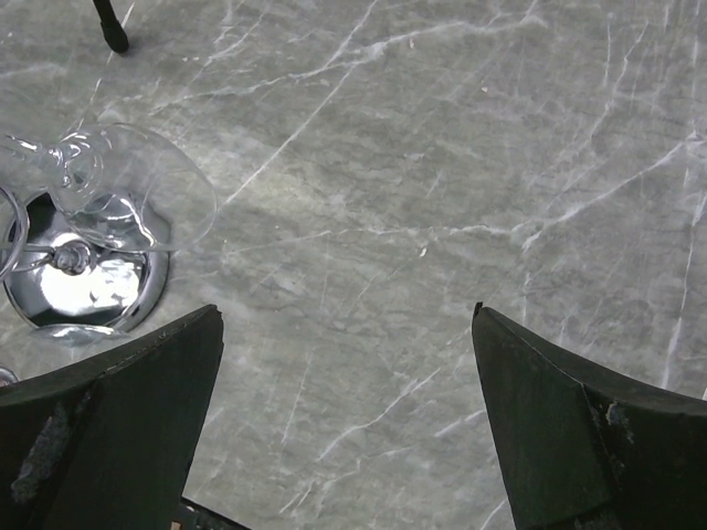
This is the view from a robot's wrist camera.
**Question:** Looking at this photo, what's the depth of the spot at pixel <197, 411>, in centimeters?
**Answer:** about 13 cm

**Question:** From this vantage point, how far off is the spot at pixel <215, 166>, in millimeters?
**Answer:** about 390 mm

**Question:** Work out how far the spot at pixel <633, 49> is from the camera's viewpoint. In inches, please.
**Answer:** about 15 in

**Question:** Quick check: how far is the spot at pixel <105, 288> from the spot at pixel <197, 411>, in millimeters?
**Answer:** about 300 mm

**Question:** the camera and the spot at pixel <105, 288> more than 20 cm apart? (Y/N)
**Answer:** Y

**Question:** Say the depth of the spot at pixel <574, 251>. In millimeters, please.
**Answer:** about 369 mm

